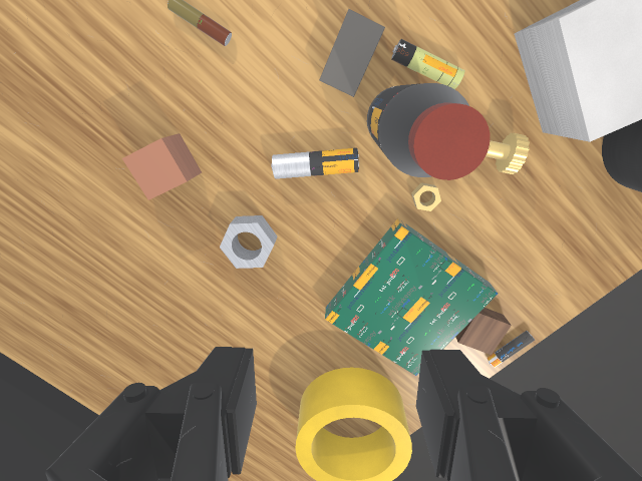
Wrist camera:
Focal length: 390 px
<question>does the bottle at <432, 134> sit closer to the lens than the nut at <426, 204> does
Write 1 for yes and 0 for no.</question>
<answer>1</answer>
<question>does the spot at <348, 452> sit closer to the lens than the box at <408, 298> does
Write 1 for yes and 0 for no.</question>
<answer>0</answer>
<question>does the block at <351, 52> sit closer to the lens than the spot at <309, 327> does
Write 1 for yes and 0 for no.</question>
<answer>1</answer>
